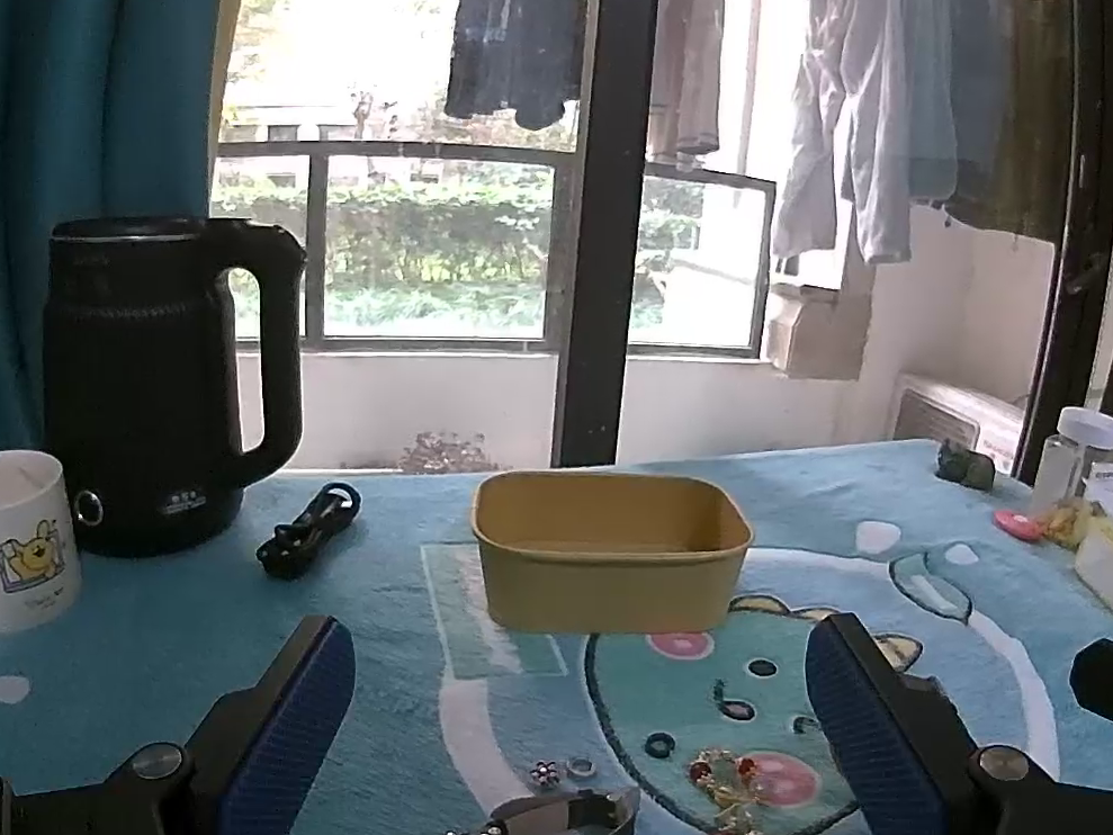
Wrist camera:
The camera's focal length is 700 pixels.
1. If the black kettle were knocked straight sideways toward the farther of the photo's left and right edges, which edge would it head for, left or right?
right
2. In a left-right mirrored copy of this photo, which side shows the black kettle, left or right?
right
